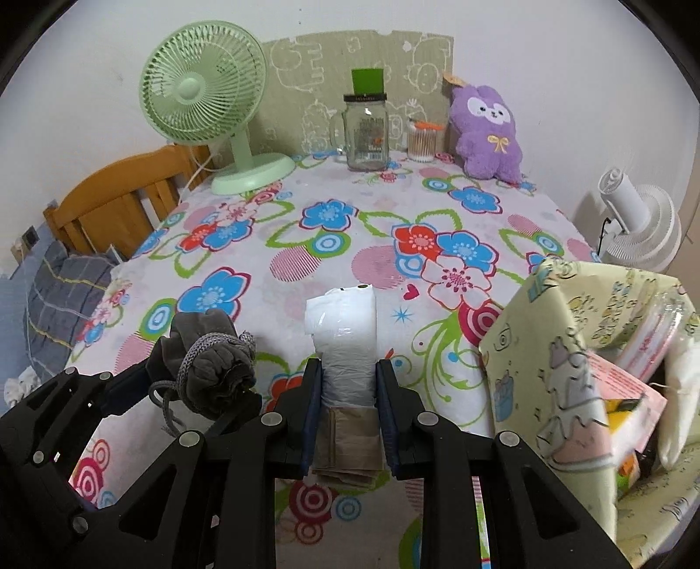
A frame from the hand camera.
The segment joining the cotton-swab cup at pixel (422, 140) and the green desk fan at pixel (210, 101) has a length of 37.2cm.
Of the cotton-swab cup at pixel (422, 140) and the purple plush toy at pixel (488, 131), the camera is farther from the cotton-swab cup.
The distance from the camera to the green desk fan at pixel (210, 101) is 26.6cm.
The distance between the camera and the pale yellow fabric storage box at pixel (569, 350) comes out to 7.8cm.
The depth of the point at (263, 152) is 53.2cm.
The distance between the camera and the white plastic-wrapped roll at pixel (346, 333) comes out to 11.9cm.
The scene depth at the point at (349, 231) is 30.3cm.
